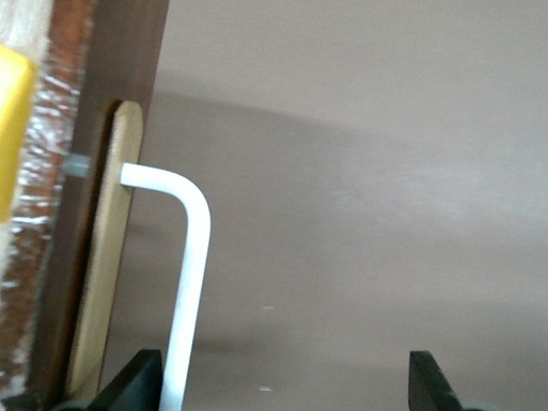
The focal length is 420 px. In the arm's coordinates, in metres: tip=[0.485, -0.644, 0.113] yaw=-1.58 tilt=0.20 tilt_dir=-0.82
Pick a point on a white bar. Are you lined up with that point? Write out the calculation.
White bar: at (137, 176)
Spot straight below the gripper: (272, 316)
Error right in the picture ≈ -0.050 m
Error up in the picture ≈ 0.075 m
Picture right, in the arm's axes = (cos(yaw), sin(yaw)) = (cos(-1.58), sin(-1.58)) = (-0.009, -1.000)
Picture up, in the arm's axes = (-sin(yaw), cos(yaw)) = (1.000, -0.009)
Move = error right * picture right + error up * picture up = -0.050 * (-0.009, -1.000) + 0.075 * (1.000, -0.009) = (0.075, 0.049) m
New position = tip + move = (0.485, -0.644) + (0.075, 0.049) = (0.560, -0.595) m
Distance to move = sqrt(0.075^2 + 0.049^2) = 0.090 m
Lined up (within 0.02 m)? 0.090 >= 0.02, so no
